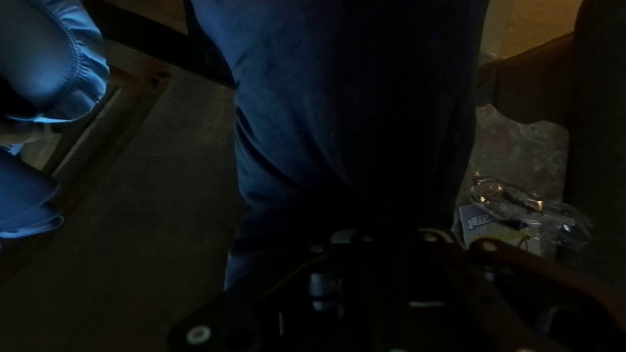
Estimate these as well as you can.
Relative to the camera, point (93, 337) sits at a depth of 935 millimeters.
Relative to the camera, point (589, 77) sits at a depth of 611 millimeters.
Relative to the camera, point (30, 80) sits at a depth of 477 millimeters.
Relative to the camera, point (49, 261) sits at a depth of 901 millimeters.
